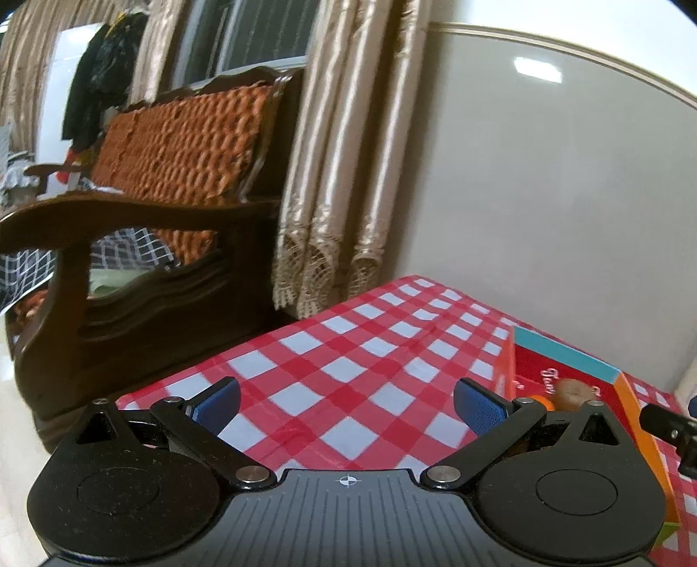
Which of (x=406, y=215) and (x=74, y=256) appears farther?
(x=406, y=215)

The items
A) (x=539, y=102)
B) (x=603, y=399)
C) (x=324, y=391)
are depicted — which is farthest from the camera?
(x=539, y=102)

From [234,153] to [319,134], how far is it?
0.23m

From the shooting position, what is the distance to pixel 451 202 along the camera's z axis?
575 millimetres

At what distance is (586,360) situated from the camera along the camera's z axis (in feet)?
0.97

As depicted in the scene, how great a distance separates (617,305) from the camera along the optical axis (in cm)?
42.8

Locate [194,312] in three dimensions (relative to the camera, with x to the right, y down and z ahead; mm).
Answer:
(-309, 23, 606)

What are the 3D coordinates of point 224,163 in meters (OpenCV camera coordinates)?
(-0.279, -0.309, 0.650)

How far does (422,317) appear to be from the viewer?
16.87 inches

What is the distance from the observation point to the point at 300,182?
0.56 m

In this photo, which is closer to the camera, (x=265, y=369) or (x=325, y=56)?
(x=265, y=369)

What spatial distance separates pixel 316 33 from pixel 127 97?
5.030 ft

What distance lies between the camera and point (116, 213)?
37.4 centimetres

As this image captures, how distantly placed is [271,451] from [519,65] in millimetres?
691

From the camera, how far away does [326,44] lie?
18.95 inches

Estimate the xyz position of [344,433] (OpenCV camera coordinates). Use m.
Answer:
(-0.002, 0.095, 0.221)

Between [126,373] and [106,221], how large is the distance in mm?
288

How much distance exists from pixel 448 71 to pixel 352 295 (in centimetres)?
49.9

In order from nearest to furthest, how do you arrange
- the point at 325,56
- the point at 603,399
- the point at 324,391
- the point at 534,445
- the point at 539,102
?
the point at 534,445, the point at 324,391, the point at 603,399, the point at 539,102, the point at 325,56

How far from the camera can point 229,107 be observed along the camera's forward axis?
0.66 metres

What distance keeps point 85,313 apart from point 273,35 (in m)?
1.28

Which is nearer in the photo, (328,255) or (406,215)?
(328,255)

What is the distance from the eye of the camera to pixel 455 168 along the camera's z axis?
0.56 meters
